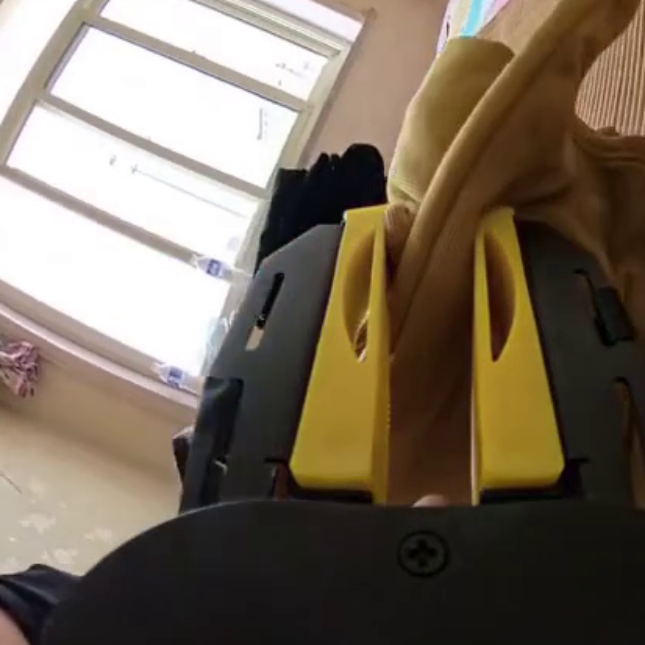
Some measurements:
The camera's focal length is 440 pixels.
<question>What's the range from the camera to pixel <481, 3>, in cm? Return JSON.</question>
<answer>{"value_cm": 92.4}</answer>
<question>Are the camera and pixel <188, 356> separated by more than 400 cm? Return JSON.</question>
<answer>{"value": false}</answer>
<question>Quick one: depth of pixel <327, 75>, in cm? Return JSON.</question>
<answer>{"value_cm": 187.5}</answer>
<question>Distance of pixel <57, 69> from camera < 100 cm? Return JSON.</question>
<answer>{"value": false}</answer>
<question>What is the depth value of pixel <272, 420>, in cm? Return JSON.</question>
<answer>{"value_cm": 7.6}</answer>
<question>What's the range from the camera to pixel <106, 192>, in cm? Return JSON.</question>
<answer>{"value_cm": 191.8}</answer>
